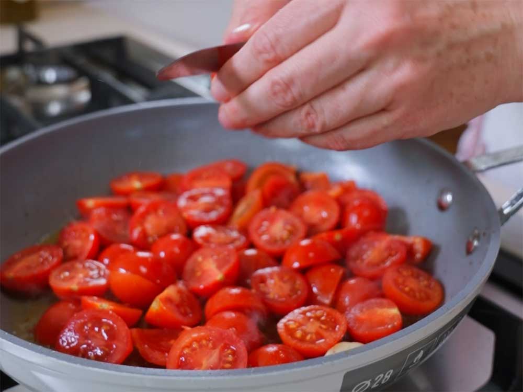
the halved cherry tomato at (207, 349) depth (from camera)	416 millimeters.
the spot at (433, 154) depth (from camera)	539 millimeters.
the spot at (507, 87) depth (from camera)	448 millimeters.
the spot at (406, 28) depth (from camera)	413 millimeters.
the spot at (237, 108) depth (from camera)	469 millimeters.
